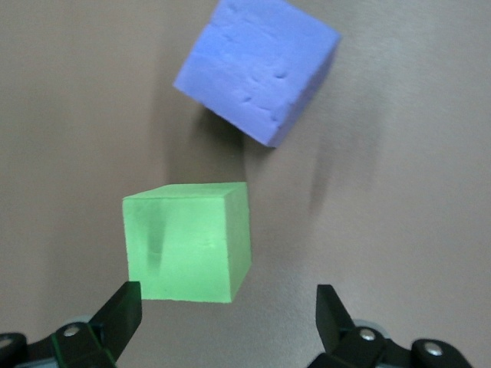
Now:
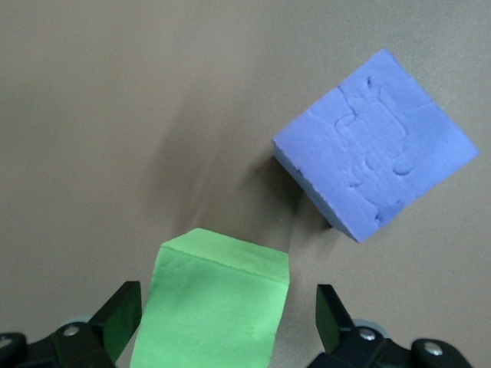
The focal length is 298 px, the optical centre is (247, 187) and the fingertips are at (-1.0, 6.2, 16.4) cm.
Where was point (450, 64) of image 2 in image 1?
out of view
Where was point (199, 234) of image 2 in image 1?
[165, 187]
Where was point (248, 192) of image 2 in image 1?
[199, 142]
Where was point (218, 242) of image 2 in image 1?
[179, 188]
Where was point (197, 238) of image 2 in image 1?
[161, 189]
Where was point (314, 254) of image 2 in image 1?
[267, 176]
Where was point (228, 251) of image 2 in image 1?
[184, 191]
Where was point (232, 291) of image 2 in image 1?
[183, 216]
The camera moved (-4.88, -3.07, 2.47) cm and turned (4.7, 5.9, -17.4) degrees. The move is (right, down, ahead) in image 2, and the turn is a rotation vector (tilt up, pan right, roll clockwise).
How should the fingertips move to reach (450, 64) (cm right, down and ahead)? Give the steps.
Same point in image 1: out of view, so can't triangulate
Depth ≈ 17.6 cm
Right of the camera ≈ 12.1 cm
Down from the camera ≈ -7.4 cm
Offset = (right, down, depth) - fingertips = (12.1, -7.4, 17.6) - (-1.0, 6.2, 16.4) = (13.1, -13.6, 1.2) cm
Between the fingers? no
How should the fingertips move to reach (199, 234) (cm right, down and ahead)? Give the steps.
Same point in image 1: (165, 187)
Lens distortion: small
Corrected for the turn = (165, 187) rotated by (-4.7, -5.9, 17.4) degrees = (132, 181)
Disparity in x = 132 - 199 = -67 px
Pixels from centre = 132 - 247 = -115 px
Depth = (focal length × move right - pixels from centre × move ahead) / disparity = (298 × (-4.88) - (-115) × 2.47) / (-67) = (-1454.24 - (-284.05)) / (-67) = -1170.19 / (-67) = 17.5 cm
Right of the camera = (x - centre x) × depth / focal length = (199 - 247) × 17.5 / 298 = -2.8 cm
Down from the camera = (y - centre y) × depth / focal length = (234 - 187) × 17.5 / 298 = 2.8 cm
Offset = (right, down, depth) - fingertips = (-2.8, 2.8, 17.5) - (-1.0, 6.2, 16.4) = (-1.8, -3.4, 1.1) cm
Between the fingers? no
